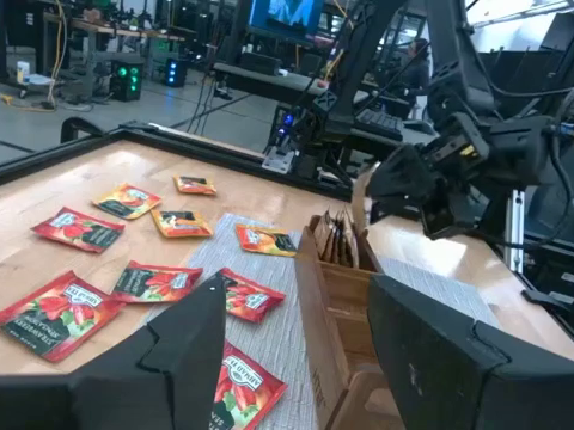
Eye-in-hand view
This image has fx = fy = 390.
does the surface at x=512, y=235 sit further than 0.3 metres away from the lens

Yes.

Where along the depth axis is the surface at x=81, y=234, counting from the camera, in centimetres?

37.9 centimetres.

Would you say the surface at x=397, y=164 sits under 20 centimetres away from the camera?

No.

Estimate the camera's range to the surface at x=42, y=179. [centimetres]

46.9 centimetres.

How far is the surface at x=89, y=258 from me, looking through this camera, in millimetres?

354 millimetres.

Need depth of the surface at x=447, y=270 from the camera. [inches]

21.4 inches.

